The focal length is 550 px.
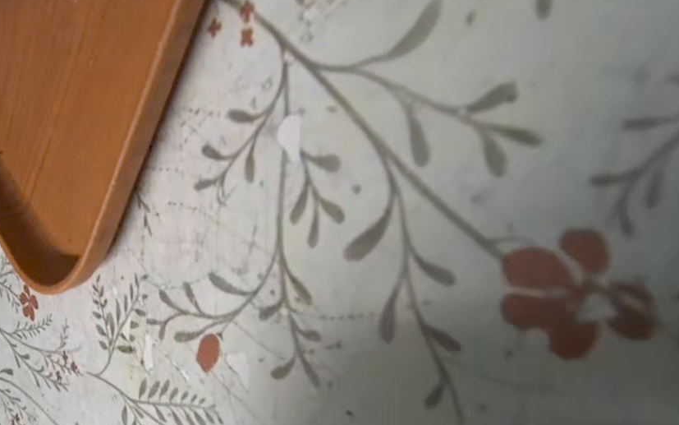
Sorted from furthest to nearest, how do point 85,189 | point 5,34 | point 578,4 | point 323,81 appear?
point 5,34
point 85,189
point 323,81
point 578,4

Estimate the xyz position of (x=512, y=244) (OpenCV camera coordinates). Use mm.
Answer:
(25, 6, 102)

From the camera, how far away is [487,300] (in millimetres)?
104

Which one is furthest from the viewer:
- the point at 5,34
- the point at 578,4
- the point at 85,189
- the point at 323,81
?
the point at 5,34

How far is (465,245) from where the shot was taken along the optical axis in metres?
0.106

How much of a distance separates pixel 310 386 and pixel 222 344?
27 mm

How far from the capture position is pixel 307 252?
4.82 inches

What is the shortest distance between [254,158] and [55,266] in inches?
3.49

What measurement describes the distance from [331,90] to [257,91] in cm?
1.9

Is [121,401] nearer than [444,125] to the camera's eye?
No

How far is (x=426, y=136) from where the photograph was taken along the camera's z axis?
0.109 meters

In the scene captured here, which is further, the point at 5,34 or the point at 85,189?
the point at 5,34

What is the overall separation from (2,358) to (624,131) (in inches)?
8.97

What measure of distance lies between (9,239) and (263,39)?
117mm

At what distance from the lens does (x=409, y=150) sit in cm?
11.1

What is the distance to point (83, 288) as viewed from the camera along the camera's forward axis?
0.563 ft

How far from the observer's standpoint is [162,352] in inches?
5.91

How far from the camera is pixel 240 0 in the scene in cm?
13.0

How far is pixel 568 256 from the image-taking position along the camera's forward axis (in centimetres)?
9.8

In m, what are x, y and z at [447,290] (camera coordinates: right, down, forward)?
(0.017, 0.013, 0.108)

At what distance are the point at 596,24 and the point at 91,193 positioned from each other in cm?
12.6

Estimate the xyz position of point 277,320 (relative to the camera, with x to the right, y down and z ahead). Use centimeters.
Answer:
(-1.4, 2.3, 12.8)

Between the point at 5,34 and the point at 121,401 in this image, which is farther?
the point at 5,34
